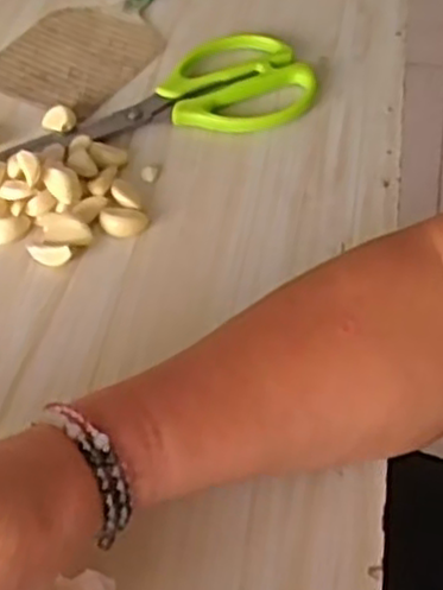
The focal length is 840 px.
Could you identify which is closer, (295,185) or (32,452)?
(32,452)

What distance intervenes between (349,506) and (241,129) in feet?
0.854

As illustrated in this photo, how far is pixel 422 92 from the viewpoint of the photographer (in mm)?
1692

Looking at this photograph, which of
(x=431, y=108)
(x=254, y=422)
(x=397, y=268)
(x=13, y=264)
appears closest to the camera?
(x=254, y=422)

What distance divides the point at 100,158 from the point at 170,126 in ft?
0.198

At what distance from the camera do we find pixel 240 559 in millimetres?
388

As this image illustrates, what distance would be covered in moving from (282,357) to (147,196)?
190 millimetres

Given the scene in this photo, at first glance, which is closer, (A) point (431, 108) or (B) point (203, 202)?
(B) point (203, 202)

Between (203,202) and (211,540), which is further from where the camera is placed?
(203,202)

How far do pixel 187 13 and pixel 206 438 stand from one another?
430 mm

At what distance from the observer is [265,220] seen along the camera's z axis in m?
0.516

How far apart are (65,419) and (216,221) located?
20.6 centimetres

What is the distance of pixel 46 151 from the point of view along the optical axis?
0.530 m

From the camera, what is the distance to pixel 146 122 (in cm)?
56.0

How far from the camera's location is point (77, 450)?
33.1 centimetres

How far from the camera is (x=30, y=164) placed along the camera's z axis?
0.491 m

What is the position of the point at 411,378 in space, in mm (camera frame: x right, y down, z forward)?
(82, 35, 383)

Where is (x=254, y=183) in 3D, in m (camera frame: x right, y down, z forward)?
(0.021, -0.071, 0.530)

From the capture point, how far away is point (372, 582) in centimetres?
38.0

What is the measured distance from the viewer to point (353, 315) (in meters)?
0.378

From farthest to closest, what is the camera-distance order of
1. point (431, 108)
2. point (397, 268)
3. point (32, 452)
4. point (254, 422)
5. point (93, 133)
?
point (431, 108), point (93, 133), point (397, 268), point (254, 422), point (32, 452)

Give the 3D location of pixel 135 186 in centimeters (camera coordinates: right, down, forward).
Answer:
(-5.4, -6.8, 52.2)

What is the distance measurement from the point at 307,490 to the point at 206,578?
6.0 cm
